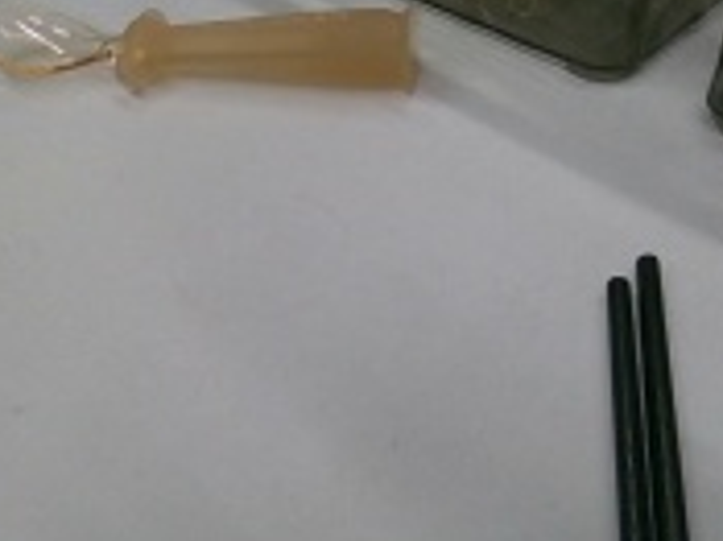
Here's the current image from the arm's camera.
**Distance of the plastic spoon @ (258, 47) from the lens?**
9.1 in

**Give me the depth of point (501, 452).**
6.1 in

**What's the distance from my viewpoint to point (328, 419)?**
6.4 in

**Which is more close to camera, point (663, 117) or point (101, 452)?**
point (101, 452)

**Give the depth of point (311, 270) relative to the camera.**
7.4 in

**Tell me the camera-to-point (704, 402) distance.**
6.3 in

